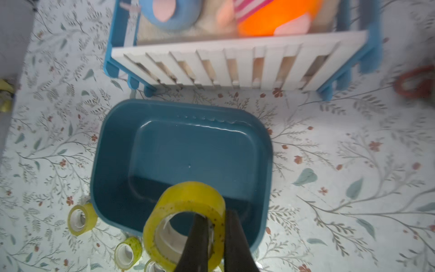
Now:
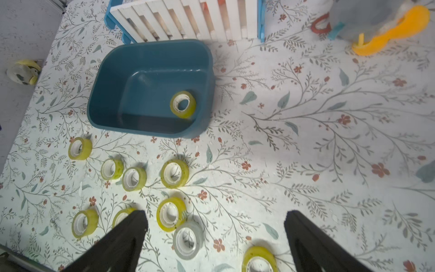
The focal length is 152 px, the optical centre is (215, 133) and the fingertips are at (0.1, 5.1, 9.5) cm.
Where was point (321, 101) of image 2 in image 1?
[408, 196]
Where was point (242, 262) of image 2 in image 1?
out of view
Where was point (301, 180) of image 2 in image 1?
out of view
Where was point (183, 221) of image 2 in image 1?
out of view
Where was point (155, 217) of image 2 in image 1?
out of view
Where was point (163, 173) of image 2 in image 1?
out of view
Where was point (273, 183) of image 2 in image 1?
out of view
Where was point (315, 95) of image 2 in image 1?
[398, 187]
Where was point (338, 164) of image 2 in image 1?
out of view
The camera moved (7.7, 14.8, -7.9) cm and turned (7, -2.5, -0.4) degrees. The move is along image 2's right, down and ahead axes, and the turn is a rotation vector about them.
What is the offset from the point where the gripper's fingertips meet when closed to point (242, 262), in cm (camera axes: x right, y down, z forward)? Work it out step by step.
In image 1: out of view, so can't triangulate
Depth by eye ≈ 21.3 cm
Right of the camera ≈ 3.9 cm
Down from the camera ≈ 16.8 cm
Offset = (right, down, depth) − fingertips = (3.9, 16.8, 21.3) − (0.1, 5.1, 9.5) = (3.8, 11.7, 11.8) cm
If I closed now, would that point be between the fingertips? no
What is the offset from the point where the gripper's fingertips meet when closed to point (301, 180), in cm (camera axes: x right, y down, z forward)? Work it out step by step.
In image 1: out of view, so can't triangulate
Depth by eye ≈ 23.1 cm
Right of the camera ≈ 13.1 cm
Down from the camera ≈ 6.6 cm
Offset = (right, down, depth) − fingertips = (13.1, 6.6, 23.1) − (0.1, 5.1, 9.5) = (13.0, 1.5, 13.6) cm
If I closed now, would that point be between the fingertips? no
